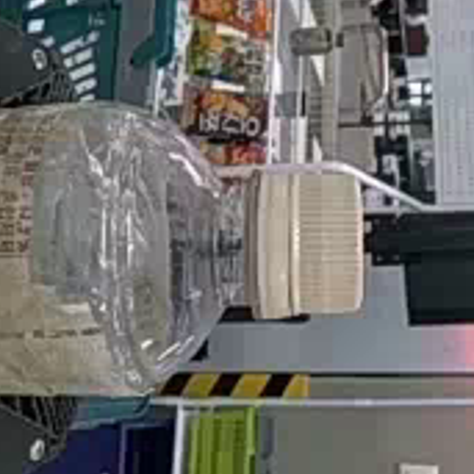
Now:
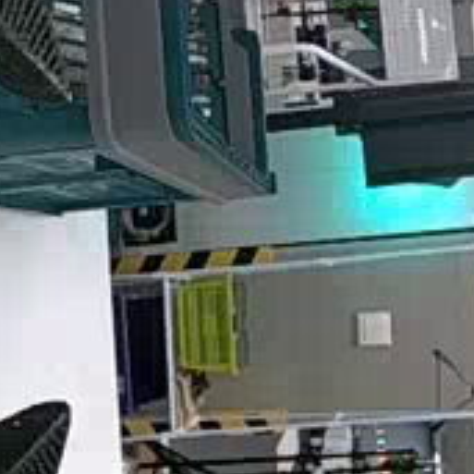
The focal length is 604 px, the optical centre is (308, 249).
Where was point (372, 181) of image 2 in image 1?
[416, 319]
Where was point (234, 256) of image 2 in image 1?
[265, 384]
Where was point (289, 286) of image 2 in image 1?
[324, 424]
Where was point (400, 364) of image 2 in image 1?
out of view
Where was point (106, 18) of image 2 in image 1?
out of view
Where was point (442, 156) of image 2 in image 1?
out of view
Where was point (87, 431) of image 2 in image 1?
out of view
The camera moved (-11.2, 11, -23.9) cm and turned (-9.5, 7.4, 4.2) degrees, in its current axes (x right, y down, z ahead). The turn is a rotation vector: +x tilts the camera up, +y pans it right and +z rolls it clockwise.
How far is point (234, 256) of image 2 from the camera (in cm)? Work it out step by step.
Same point in image 1: (265, 384)
Lens distortion: small
With the camera's turn undone = (265, 384) rotated by (9.5, -7.4, -4.2) degrees = (194, 289)
Disparity in x = 194 - 234 = -40 px
Pixels from centre = 194 - 308 = -114 px
Depth = (focal length * move right - pixels from centre * move ahead) / disparity = (604 * (-11.2) - (-114) * (-23.9)) / (-40) = (-6764.8 - 2724.6) / (-40) = -9489.4 / (-40) = 237.2 cm
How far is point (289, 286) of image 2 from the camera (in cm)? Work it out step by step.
Same point in image 1: (324, 424)
Lens distortion: small
With the camera's turn undone = (324, 424) rotated by (9.5, -7.4, -4.2) degrees = (255, 321)
Disparity in y = 321 - 286 = 35 px
Pixels from centre = 321 - 249 = 72 px
Depth = (focal length * move down - pixels from centre * move ahead) / disparity = (604 * 11 - 72 * (-23.9)) / 35 = (6644 - (-1720.8)) / 35 = 8364.8 / 35 = 239.0 cm
